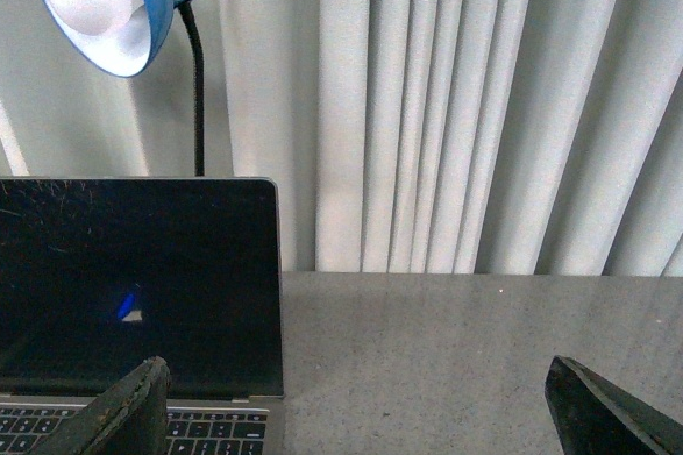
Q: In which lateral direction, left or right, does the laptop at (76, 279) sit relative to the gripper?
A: Left
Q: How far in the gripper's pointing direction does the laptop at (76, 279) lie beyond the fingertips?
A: 24.0 centimetres
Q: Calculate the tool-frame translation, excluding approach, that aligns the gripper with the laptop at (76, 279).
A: Left: 19.8 centimetres; down: 12.5 centimetres
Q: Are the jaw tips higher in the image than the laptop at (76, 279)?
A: No
